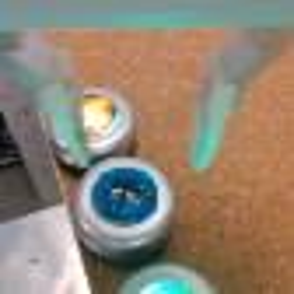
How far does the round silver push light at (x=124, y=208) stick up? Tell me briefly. Its top is 0.045 metres up.
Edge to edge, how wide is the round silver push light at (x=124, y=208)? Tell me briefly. I'd say 0.064 metres.
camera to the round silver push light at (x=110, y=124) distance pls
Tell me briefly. Approximately 0.278 metres.
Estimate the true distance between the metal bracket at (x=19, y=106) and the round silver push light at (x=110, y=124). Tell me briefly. My estimate is 0.988 metres.
